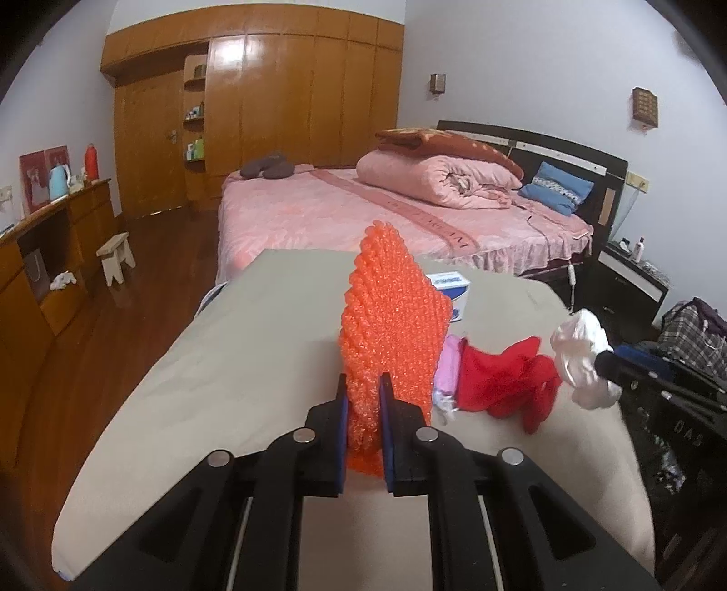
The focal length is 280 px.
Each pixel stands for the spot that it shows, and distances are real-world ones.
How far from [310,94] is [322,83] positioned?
0.197 m

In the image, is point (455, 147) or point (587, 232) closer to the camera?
point (455, 147)

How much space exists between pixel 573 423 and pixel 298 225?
78.0 centimetres

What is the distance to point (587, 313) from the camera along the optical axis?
0.155 meters

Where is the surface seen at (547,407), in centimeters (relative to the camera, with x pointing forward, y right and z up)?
(21.7, 17.9, -9.5)

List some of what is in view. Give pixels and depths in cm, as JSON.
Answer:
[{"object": "crumpled white cloth wad", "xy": [584, 359], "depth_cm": 15.0}, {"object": "orange bubble-wrap foam sheet", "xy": [393, 332], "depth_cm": 14.4}, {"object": "beige-covered table", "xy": [236, 355], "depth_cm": 27.5}, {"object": "red cloth", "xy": [505, 382], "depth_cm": 24.9}]

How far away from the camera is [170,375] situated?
0.774ft

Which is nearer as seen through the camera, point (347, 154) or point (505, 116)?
point (505, 116)

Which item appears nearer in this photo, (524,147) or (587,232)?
(587,232)

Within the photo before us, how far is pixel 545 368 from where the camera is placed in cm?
22.9

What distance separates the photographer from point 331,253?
49.5cm

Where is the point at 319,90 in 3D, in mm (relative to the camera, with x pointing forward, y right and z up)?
(2350, -496, 2430)

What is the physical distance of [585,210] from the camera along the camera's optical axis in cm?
128.8

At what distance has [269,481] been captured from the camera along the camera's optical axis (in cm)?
5.5

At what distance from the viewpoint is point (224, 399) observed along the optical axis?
226mm

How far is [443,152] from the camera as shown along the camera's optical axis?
0.985 m

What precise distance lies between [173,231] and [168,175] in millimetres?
1089

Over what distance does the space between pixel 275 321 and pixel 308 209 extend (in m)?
0.700
